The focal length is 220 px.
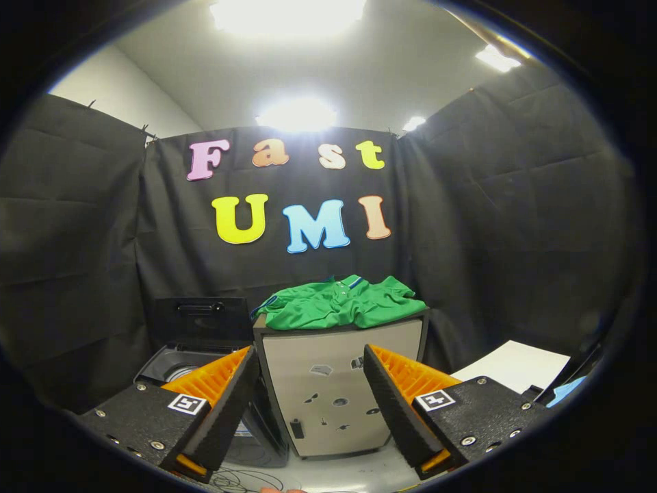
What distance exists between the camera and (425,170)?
4.238 feet

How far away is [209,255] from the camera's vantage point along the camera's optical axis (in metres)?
1.134

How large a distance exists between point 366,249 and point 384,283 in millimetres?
744

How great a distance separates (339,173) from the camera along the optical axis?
1.405 metres

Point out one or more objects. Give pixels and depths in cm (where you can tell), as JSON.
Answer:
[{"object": "folded green shirt", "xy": [341, 303]}, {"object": "white sheet", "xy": [515, 366]}, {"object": "dark washing machine", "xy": [191, 356], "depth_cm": 59.3}, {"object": "beige box-shaped cabinet", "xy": [335, 390], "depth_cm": 45.4}]

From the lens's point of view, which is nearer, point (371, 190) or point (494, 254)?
point (494, 254)

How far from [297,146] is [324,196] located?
1.547ft

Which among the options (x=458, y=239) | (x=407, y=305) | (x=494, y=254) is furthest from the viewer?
(x=458, y=239)

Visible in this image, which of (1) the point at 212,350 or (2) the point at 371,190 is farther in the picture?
(2) the point at 371,190

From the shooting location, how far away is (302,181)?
1.350 m

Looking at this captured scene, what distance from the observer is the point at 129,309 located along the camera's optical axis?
74.3 centimetres

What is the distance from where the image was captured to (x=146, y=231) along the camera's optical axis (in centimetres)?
94.8

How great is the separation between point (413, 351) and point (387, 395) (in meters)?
0.439

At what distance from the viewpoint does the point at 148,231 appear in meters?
0.955

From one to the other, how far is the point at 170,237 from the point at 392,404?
132.3cm

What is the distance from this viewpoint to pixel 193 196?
1120 mm

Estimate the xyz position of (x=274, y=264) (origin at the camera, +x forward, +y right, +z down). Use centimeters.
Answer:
(123.6, -30.6, 11.6)

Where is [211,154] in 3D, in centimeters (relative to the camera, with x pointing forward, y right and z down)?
(118.7, -73.3, -69.2)
